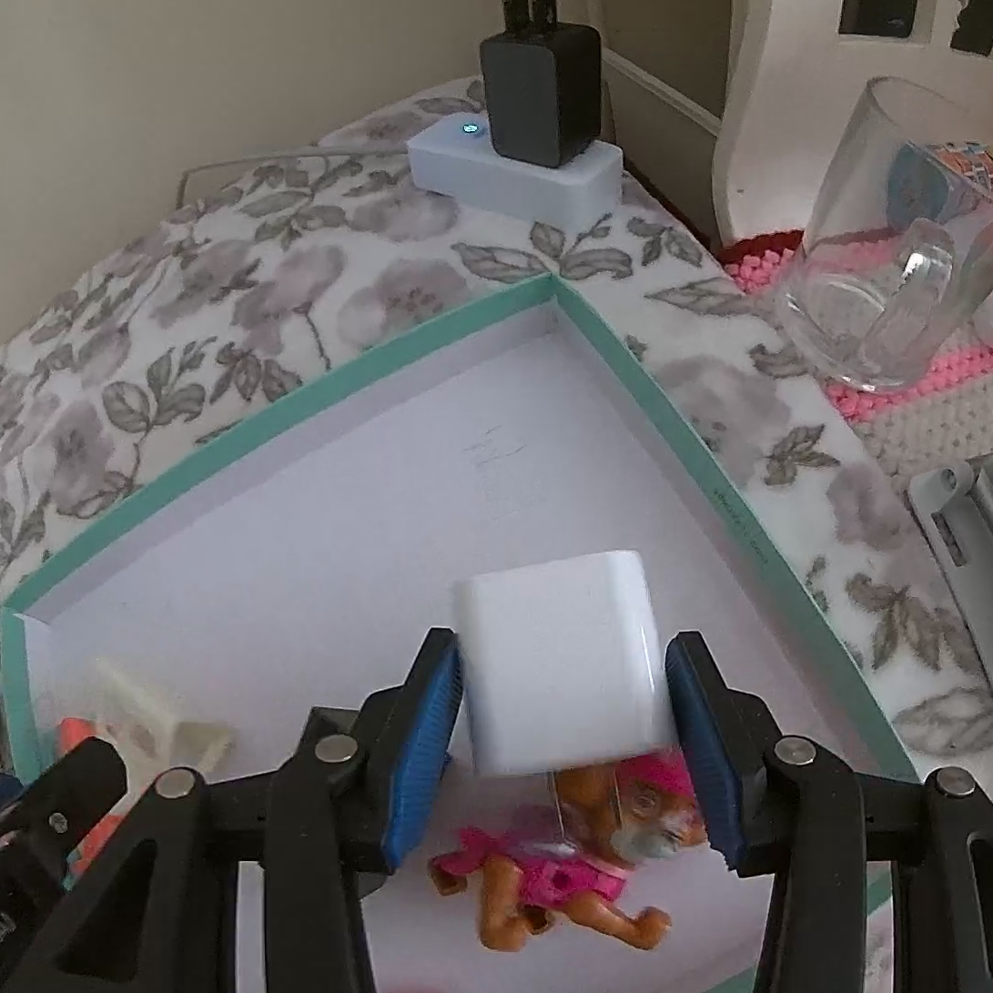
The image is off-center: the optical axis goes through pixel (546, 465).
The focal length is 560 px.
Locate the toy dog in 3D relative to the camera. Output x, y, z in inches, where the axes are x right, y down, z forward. 0.2, 3.6, 4.6
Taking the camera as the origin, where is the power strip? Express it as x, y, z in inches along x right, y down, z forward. -0.8, -6.2, 9.4
